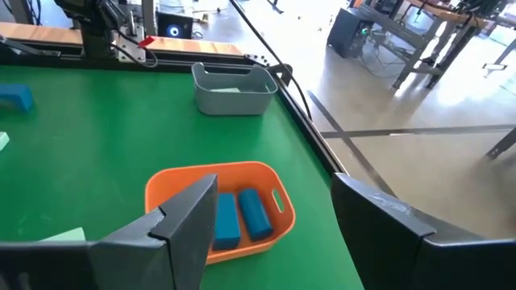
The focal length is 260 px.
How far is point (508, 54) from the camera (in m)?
4.28
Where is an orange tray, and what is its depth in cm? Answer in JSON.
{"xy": [243, 176], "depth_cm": 33.9}
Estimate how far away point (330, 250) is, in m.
0.33
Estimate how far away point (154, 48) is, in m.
0.59
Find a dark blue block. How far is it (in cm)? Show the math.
Pixel: (14, 93)
Endpoints: (16, 84), (16, 106)
Span in the image = 106 - 84 = 22 px
True span ≈ 3.3 cm
Depth = focal length * true span / span in the image = 260 * 3.3 / 22 = 39.0 cm
